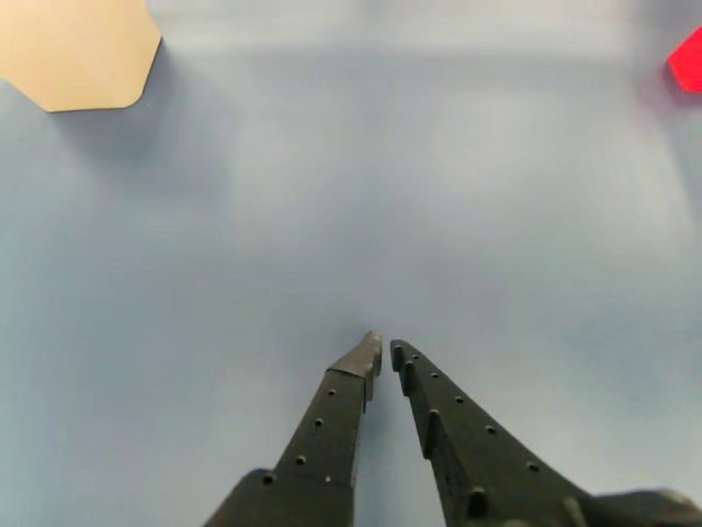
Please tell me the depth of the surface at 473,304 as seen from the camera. About 13.4 centimeters
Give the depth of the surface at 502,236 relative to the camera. About 14.3 centimeters
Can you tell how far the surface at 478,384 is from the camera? About 12.4 centimeters
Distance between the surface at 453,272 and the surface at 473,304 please About 1.8 centimeters
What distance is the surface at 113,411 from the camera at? About 13.0 centimeters
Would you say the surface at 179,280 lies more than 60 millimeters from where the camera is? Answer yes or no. Yes
